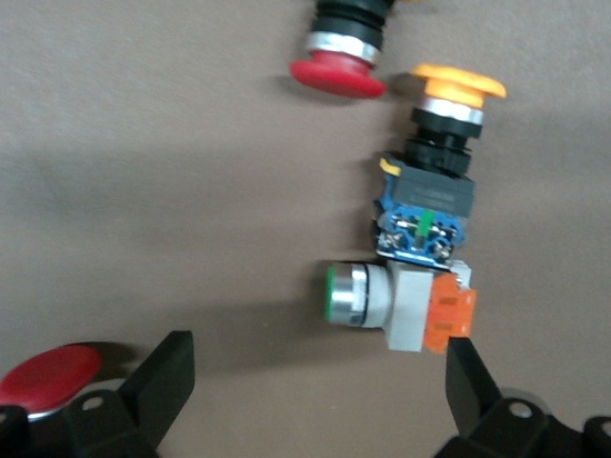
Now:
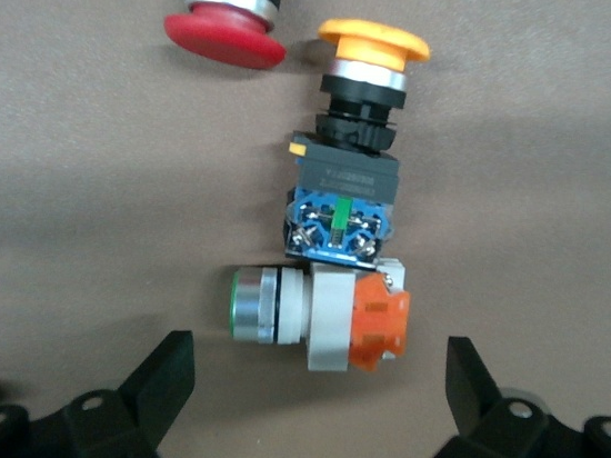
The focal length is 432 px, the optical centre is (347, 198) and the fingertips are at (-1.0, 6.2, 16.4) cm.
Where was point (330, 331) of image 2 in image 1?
[409, 319]
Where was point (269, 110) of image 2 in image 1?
[362, 132]
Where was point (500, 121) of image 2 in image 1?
[556, 146]
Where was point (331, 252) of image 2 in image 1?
[414, 255]
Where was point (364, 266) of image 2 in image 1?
[440, 266]
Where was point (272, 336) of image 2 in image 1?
[361, 320]
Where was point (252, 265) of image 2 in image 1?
[343, 260]
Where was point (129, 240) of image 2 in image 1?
[239, 236]
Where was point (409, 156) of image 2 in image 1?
[477, 173]
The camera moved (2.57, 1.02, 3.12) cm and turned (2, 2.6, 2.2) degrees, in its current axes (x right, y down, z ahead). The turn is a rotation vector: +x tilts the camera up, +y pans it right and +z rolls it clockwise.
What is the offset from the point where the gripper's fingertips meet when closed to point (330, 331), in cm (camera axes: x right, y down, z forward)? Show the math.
In image 1: (409, 319)
Lens distortion: small
Corrected for the turn = (409, 319) rotated by (-2, -2.6, -2.2) degrees = (395, 333)
Parallax in x = 395 - 330 = 65 px
Pixels from centre = 395 - 347 = 48 px
Depth = (focal length · move right - pixels from centre · move ahead) / parallax = (432 · 2.57 - 48 · 3.12) / 65 = (1110.24 - 149.76) / 65 = 960.48 / 65 = 14.8 cm
Right of the camera = (x - centre x) · depth / focal length = (330 - 347) · 14.8 / 432 = -0.6 cm
Down from the camera = (y - centre y) · depth / focal length = (331 - 198) · 14.8 / 432 = 4.6 cm
Offset = (right, down, depth) - fingertips = (-0.6, 4.6, 14.8) - (-1.0, 6.2, 16.4) = (0.4, -1.6, -1.6) cm
Between the fingers? maybe
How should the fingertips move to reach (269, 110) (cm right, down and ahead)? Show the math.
In image 1: (362, 132)
Lens distortion: small
Corrected for the turn = (362, 132) rotated by (-2, -2.6, -2.2) degrees = (340, 147)
Parallax in x = 340 - 269 = 71 px
Pixels from centre = 340 - 347 = -7 px
Depth = (focal length · move right - pixels from centre · move ahead) / parallax = (432 · 2.57 - (-7) · 3.12) / 71 = (1110.24 - (-21.84)) / 71 = 1132.08 / 71 = 15.9 cm
Right of the camera = (x - centre x) · depth / focal length = (269 - 347) · 15.9 / 432 = -2.9 cm
Down from the camera = (y - centre y) · depth / focal length = (110 - 198) · 15.9 / 432 = -3.2 cm
Offset = (right, down, depth) - fingertips = (-2.9, -3.2, 15.9) - (-1.0, 6.2, 16.4) = (-1.9, -9.4, -0.5) cm
Between the fingers? no
